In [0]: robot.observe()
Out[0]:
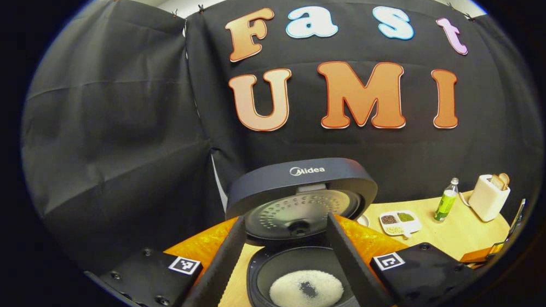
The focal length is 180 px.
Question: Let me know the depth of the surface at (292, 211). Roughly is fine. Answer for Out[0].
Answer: Approximately 267 millimeters

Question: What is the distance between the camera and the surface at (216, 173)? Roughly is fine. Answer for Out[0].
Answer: Approximately 1101 millimeters

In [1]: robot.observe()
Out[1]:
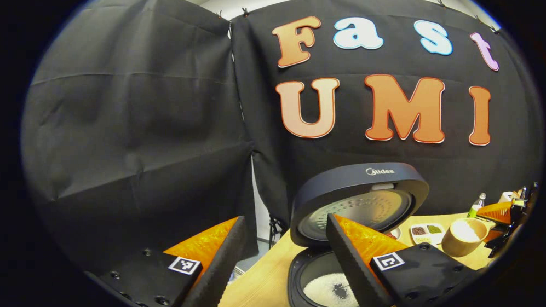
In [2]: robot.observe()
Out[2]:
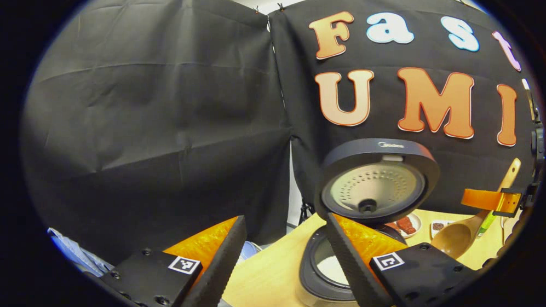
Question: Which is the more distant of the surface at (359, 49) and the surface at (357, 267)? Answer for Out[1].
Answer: The surface at (359, 49)

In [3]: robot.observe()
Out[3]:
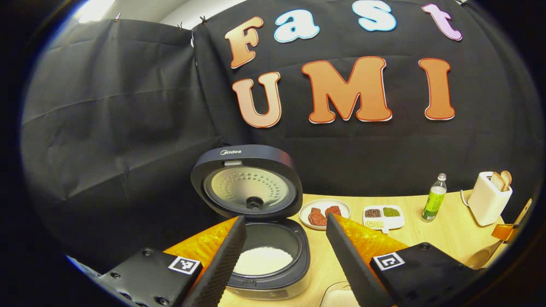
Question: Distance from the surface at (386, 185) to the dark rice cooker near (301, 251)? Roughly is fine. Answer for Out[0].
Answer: Approximately 531 millimeters

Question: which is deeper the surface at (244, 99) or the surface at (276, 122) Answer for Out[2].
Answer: The surface at (276, 122)

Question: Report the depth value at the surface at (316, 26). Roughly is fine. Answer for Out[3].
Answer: Approximately 567 millimeters

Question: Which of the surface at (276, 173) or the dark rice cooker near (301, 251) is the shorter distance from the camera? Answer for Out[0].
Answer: The surface at (276, 173)

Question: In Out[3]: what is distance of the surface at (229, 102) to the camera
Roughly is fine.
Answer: Approximately 1094 millimeters

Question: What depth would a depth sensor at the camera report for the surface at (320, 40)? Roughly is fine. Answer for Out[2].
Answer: Approximately 791 millimeters

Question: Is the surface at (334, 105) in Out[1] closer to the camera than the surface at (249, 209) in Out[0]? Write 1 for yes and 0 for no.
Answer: 0

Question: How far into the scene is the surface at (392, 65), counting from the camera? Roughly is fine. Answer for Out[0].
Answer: Approximately 471 millimeters

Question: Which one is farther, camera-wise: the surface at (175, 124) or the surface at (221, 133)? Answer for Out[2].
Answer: The surface at (221, 133)

